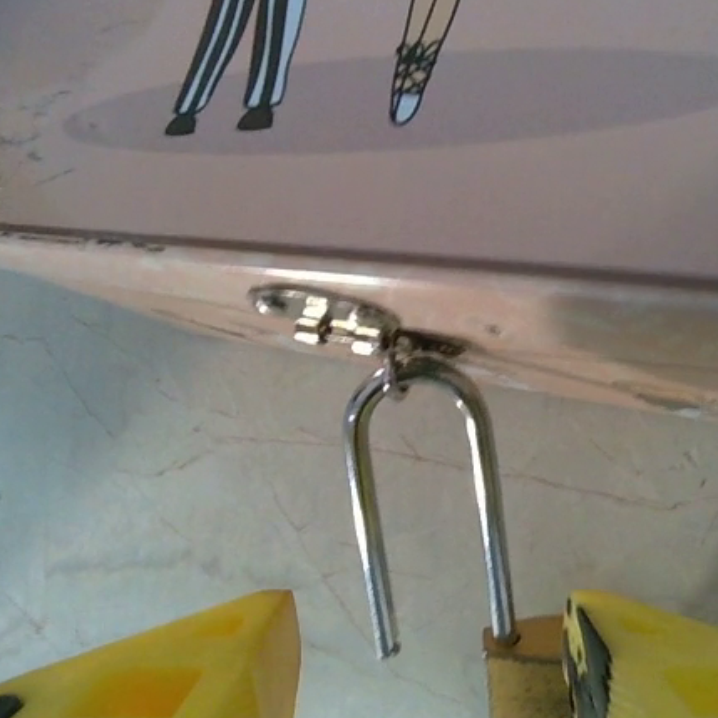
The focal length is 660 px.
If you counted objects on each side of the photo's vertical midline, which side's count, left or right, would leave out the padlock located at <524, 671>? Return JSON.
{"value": "left"}
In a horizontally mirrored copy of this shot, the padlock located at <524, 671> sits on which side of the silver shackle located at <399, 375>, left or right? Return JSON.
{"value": "left"}
